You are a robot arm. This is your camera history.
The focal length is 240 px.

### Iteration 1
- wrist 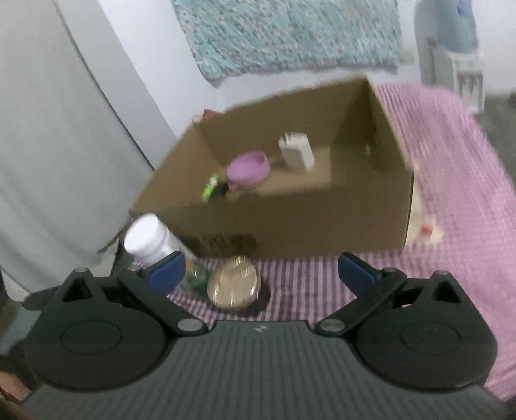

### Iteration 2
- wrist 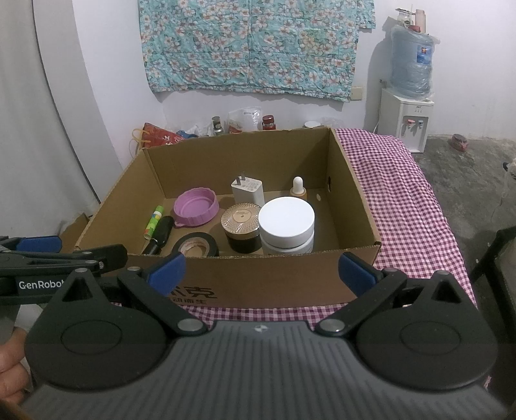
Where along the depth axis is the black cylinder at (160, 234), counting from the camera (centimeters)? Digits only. 31.2
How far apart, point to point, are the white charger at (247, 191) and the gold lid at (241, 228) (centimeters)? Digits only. 6.2
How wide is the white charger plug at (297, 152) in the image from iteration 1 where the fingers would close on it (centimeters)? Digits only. 4.3
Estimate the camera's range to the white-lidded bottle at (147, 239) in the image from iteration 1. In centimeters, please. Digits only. 20.0
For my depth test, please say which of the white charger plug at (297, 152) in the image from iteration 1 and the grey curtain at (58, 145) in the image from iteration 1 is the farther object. grey curtain
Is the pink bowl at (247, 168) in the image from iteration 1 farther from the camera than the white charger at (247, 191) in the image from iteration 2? yes
